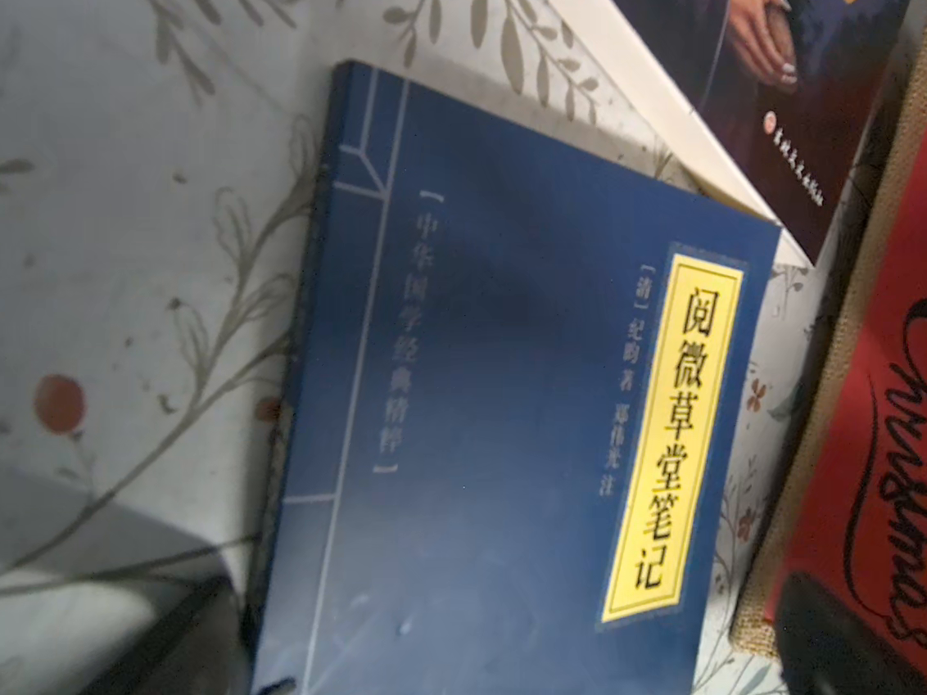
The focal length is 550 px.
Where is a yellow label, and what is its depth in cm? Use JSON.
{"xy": [702, 283], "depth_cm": 13.7}
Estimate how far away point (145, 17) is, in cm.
7.7
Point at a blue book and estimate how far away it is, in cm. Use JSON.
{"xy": [527, 318], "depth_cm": 10.9}
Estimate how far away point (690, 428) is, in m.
0.142
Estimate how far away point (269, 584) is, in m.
0.090
